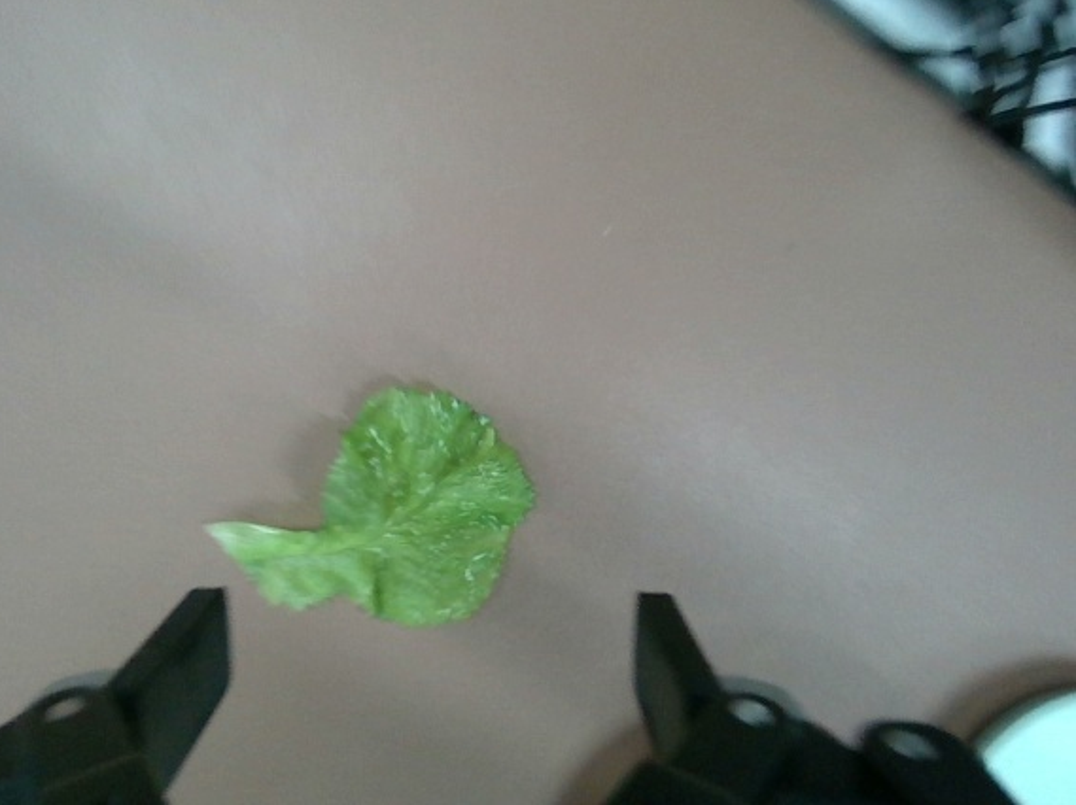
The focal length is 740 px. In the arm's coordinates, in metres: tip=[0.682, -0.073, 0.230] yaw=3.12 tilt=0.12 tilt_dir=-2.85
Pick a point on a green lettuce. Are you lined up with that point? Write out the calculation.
Green lettuce: at (426, 492)
Spot straight below the gripper: (411, 456)
Error right in the image ≈ 0.007 m
Error up in the image ≈ -0.020 m
Image right, in the arm's axes = (cos(yaw), sin(yaw)) = (cos(3.12), sin(3.12)) = (-1.000, 0.022)
Image up, in the arm's axes = (-sin(yaw), cos(yaw)) = (-0.022, -1.000)
Move = error right · image right + error up · image up = 0.007 · (-1.000, 0.022) + (-0.020) · (-0.022, -1.000) = (-0.007, 0.020) m
Target = tip + move = (0.682, -0.073) + (-0.007, 0.020) = (0.675, -0.053) m
Distance to move = √((-0.007)² + 0.020²) = 0.021 m
Lined up (within 0.02 m)? 0.021 ≥ 0.02, so no
